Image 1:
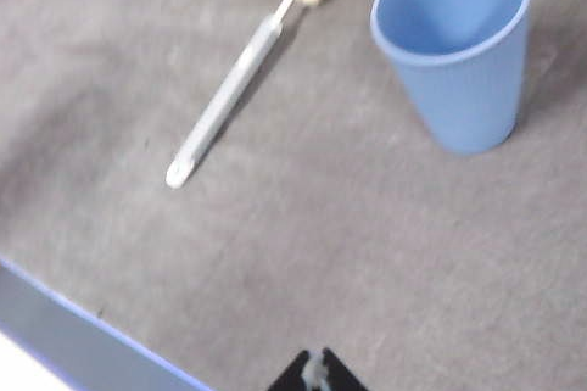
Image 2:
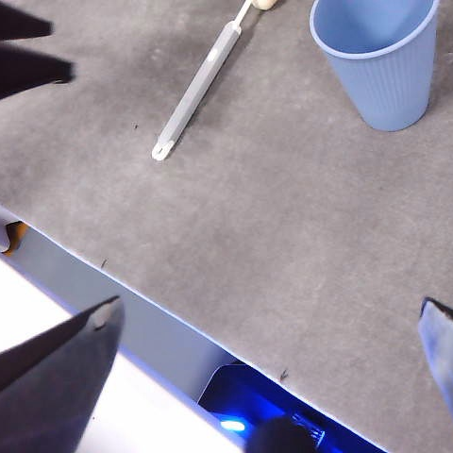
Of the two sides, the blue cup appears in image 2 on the right.
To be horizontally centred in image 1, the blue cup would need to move left.
